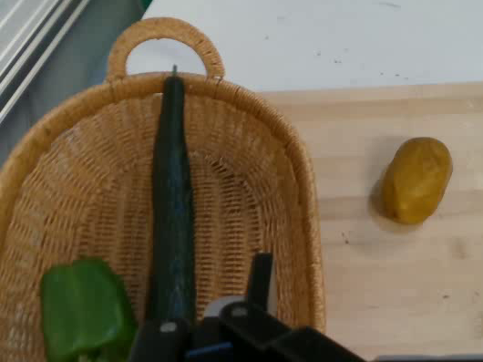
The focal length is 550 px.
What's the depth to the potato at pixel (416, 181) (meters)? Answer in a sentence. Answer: The camera sees the potato at pixel (416, 181) at a depth of 0.498m.
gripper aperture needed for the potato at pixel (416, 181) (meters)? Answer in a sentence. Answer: The potato at pixel (416, 181) is approximately 0.057m in width.
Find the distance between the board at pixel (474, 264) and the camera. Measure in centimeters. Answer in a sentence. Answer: The board at pixel (474, 264) lies at roughly 51.6cm from the camera.
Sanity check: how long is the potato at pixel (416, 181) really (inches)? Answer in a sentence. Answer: The estimated length of the potato at pixel (416, 181) is 3.5in.
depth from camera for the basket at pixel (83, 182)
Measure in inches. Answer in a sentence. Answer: From the viewpoint of this photo, the basket at pixel (83, 182) is 20.6in away.
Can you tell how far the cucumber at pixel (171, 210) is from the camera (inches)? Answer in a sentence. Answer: The camera sees the cucumber at pixel (171, 210) at a depth of 17.9in.
